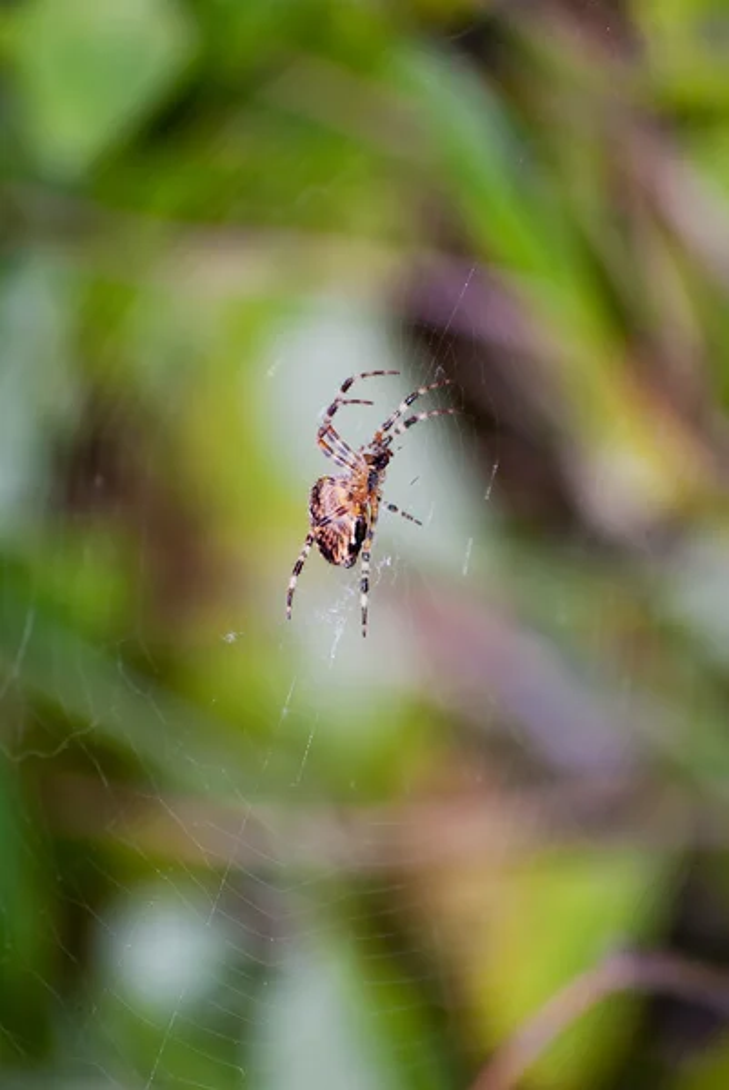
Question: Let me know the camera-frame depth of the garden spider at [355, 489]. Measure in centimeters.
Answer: The distance between the lens and the garden spider at [355, 489] is 21.7 cm.

